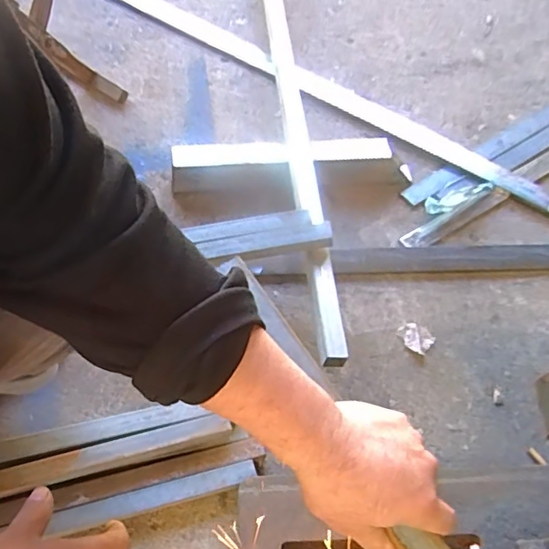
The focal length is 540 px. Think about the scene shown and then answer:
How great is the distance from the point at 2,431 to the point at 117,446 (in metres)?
0.198

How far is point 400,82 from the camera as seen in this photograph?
128.6cm

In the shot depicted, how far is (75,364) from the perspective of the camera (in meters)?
0.804

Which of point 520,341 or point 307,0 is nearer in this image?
point 520,341

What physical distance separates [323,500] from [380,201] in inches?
30.68

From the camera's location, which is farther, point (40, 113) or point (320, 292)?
point (320, 292)

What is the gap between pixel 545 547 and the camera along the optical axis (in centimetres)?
69.9

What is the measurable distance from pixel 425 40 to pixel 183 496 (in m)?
1.127

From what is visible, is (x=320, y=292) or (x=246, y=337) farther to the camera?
(x=320, y=292)

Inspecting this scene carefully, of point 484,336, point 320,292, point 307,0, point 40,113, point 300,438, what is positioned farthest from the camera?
point 307,0

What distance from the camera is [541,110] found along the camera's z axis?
1281 millimetres

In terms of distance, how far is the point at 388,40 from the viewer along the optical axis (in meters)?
1.348

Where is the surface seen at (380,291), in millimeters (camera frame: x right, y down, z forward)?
(177, 36, 983)

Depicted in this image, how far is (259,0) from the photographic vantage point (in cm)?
135.8

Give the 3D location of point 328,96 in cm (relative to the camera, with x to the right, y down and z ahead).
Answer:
(10.1, -36.0, 123.6)

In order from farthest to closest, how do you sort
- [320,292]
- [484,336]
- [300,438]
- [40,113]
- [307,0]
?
1. [307,0]
2. [484,336]
3. [320,292]
4. [300,438]
5. [40,113]

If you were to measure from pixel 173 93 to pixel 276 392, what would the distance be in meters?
0.949

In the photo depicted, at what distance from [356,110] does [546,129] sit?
0.368 meters

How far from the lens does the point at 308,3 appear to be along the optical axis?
138.7 cm

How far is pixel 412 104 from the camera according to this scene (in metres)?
1.255

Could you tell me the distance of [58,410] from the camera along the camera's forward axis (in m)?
0.764

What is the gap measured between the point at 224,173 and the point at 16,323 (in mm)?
647

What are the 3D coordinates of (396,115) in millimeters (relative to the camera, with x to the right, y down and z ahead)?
(232, -304, 1200)
